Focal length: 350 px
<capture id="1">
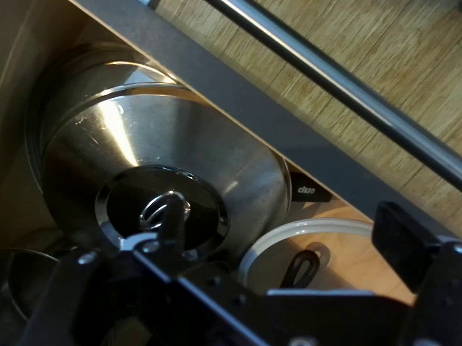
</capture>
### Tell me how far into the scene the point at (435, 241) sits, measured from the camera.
Around 130 mm

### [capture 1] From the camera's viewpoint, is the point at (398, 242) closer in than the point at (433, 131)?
Yes

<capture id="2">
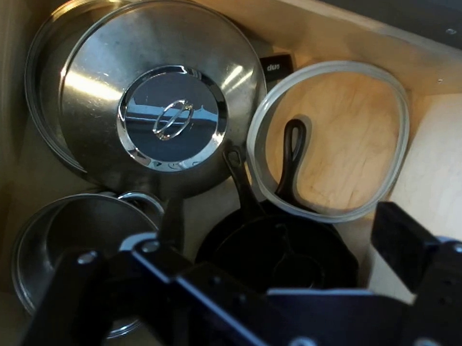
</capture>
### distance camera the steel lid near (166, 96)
Around 296 mm

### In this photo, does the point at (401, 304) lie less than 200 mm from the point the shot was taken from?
Yes

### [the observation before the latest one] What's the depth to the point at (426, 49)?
Around 804 mm

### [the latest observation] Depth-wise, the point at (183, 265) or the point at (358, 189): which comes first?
The point at (183, 265)

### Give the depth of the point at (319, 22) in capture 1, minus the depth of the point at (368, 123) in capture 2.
455 mm

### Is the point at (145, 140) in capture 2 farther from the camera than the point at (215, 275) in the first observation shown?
Yes

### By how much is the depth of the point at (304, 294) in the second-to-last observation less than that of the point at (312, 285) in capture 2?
224 mm

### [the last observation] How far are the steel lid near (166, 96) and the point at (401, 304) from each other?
Around 244 mm

